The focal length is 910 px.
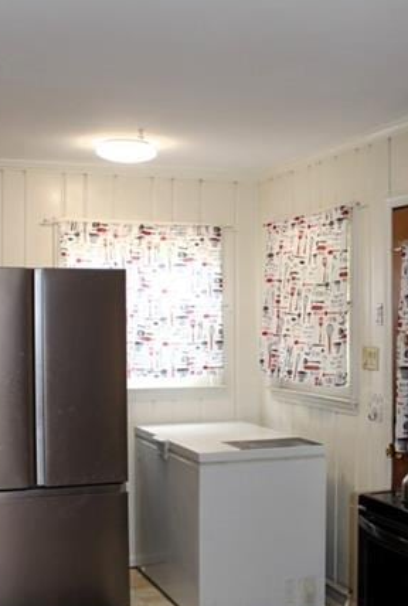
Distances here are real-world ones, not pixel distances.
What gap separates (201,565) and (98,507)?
60cm

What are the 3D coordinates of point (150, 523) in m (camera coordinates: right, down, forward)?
(-0.29, 1.22, 5.03)

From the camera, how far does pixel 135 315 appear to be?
5.35 meters

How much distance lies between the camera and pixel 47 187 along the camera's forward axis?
207 inches

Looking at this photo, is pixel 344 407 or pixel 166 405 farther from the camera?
pixel 166 405

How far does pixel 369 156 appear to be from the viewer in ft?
14.5

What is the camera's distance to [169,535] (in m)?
4.69

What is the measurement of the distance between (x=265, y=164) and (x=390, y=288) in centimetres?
141

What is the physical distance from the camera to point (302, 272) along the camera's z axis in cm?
499

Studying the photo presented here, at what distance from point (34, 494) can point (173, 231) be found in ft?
6.06

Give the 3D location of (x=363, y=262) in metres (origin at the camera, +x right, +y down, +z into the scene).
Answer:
(0.79, -0.20, 4.46)

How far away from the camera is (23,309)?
4352 millimetres

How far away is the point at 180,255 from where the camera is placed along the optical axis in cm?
547

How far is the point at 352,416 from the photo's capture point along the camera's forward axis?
14.9 ft

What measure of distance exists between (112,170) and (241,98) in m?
1.81

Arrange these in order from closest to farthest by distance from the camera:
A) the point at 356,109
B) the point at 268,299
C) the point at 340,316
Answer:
the point at 356,109 → the point at 340,316 → the point at 268,299

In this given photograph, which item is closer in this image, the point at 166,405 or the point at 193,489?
the point at 193,489

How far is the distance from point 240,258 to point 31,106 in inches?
82.6

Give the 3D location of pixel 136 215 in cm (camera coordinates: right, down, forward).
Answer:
(-40, -51, 540)

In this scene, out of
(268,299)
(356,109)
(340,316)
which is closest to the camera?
(356,109)

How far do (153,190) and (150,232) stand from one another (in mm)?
262

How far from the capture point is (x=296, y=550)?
4.42m

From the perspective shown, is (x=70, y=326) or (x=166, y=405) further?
(x=166, y=405)
